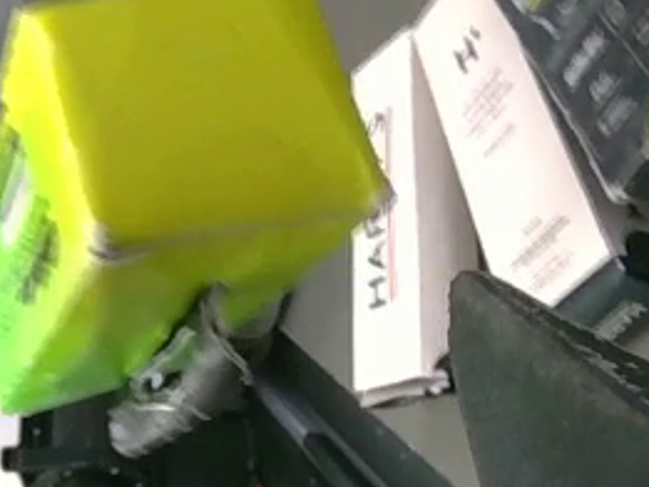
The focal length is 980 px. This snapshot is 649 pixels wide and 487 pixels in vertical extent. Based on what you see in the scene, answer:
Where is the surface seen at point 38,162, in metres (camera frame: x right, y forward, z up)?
(-0.048, 0.157, 0.013)

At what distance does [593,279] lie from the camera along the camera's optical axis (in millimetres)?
336

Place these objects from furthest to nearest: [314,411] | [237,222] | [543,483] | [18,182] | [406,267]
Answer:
1. [314,411]
2. [406,267]
3. [18,182]
4. [237,222]
5. [543,483]

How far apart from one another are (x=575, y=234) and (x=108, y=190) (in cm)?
23.2

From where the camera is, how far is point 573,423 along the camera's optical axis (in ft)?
0.363

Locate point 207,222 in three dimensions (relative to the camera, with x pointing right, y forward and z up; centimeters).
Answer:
(-1.8, 14.6, 0.3)

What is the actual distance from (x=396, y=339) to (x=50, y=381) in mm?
254

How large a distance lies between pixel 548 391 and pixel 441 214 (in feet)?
1.059

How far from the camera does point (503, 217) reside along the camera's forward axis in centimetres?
38.0

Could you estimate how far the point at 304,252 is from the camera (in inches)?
6.57

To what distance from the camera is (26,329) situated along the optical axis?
7.17 inches

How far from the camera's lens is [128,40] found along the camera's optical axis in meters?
0.152

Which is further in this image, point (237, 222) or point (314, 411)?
point (314, 411)

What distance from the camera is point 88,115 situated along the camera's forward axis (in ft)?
0.478

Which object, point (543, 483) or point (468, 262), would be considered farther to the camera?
point (468, 262)

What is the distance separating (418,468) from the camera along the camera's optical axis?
48.6cm

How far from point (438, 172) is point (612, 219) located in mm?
115

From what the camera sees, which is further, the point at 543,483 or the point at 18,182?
the point at 18,182

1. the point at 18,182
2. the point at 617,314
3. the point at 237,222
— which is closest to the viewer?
the point at 237,222

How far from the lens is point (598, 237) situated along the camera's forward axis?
334 mm

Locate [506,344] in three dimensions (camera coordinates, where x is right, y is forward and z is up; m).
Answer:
(0.023, 0.131, -0.013)

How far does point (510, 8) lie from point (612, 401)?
0.281 meters

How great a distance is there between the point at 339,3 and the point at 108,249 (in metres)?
0.502
